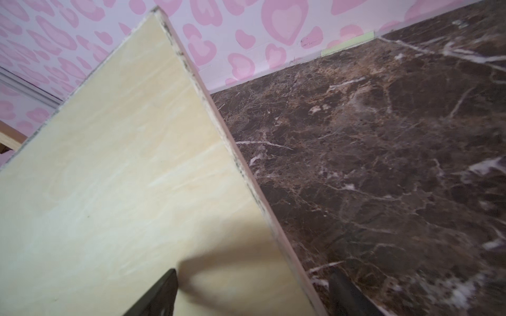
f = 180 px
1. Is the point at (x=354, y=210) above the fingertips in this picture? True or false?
True.
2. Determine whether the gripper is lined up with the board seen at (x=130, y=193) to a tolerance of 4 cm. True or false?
false
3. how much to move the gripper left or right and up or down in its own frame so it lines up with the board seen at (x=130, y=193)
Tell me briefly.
Shift 6.8 cm to the left and 2.7 cm up.
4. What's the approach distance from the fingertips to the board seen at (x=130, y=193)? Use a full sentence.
In the gripper's forward direction, the gap from the tips to the board seen at (x=130, y=193) measures 1.7 cm.
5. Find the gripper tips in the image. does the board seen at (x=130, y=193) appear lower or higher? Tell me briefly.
In the image, the board seen at (x=130, y=193) appears higher than the gripper tips.
